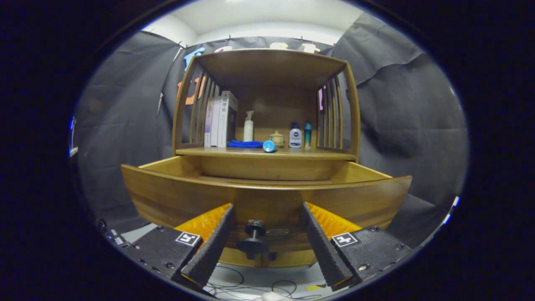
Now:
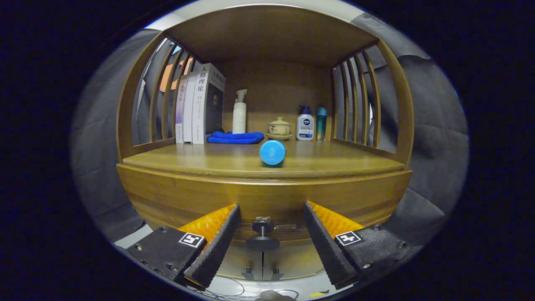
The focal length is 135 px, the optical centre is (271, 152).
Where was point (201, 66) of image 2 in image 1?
[223, 93]
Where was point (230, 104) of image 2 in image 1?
[241, 121]
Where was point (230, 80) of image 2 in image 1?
[241, 103]
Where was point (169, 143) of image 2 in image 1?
[200, 146]
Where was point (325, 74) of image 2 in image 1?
[312, 96]
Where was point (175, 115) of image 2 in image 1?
[205, 126]
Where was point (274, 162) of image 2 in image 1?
[270, 151]
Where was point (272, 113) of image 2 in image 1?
[271, 128]
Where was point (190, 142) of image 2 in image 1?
[216, 146]
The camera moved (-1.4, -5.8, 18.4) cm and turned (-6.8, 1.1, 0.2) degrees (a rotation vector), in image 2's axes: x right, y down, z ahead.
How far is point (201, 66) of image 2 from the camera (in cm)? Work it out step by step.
Match in image 1: (223, 93)
Lens distortion: too large to triangulate
Depth by eye ≈ 26.8 cm
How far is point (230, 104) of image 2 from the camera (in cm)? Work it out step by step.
Match in image 1: (241, 121)
Lens distortion: too large to triangulate
Depth by eye ≈ 44.6 cm
